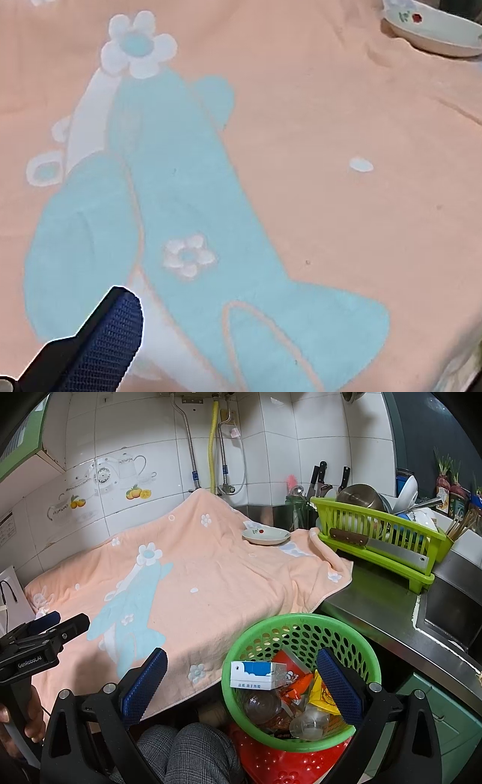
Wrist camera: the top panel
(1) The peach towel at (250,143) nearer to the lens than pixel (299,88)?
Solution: Yes
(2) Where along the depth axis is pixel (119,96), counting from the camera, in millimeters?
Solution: About 502 millimeters
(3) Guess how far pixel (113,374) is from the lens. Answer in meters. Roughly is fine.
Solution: About 0.10 meters
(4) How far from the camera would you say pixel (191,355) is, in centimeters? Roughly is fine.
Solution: About 25 centimeters
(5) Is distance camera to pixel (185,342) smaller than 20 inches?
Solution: Yes
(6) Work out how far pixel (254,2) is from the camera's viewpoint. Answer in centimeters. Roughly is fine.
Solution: About 58 centimeters
